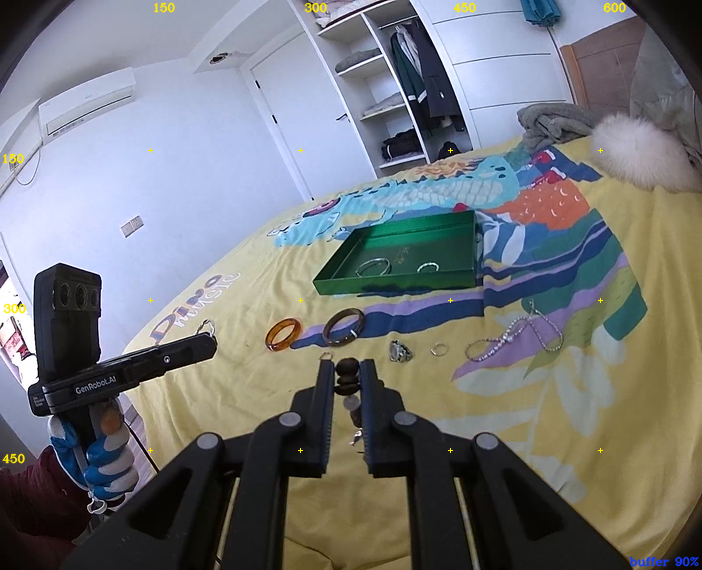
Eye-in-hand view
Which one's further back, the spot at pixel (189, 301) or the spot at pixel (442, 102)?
the spot at pixel (442, 102)

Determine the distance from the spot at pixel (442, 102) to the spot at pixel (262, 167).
about 1.81 metres

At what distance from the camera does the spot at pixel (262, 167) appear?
about 2.36 metres

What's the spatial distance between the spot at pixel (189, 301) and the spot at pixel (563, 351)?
about 1.06 metres

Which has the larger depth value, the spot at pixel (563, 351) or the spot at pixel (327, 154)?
the spot at pixel (327, 154)

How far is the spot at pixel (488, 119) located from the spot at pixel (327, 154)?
about 1.62 metres

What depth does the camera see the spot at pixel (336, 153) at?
about 2.32 metres

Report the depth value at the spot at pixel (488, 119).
about 1.16 metres

